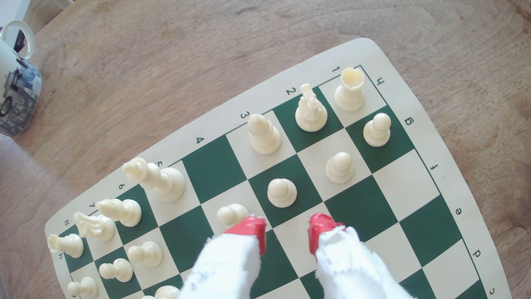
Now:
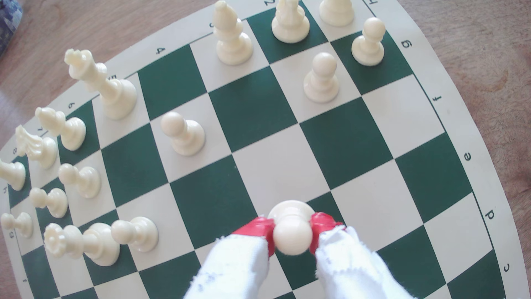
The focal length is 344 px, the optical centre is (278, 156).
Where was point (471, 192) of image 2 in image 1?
[461, 238]
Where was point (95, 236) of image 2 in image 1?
[165, 297]
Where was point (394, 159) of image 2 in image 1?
[398, 222]
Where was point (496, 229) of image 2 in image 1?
[482, 263]
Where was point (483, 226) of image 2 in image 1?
[471, 262]
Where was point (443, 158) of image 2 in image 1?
[438, 216]
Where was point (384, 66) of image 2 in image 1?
[390, 145]
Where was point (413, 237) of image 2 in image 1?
[413, 278]
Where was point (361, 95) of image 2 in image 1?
[372, 174]
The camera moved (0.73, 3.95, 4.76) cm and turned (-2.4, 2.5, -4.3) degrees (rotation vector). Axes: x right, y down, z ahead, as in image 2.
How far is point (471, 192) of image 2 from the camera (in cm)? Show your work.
Same point in image 1: (461, 238)
Lens distortion: too large to triangulate
Depth by eye ≈ 16.2 cm
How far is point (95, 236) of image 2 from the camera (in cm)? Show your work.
Same point in image 1: (165, 297)
Lens distortion: too large to triangulate
Depth by eye ≈ 15.4 cm
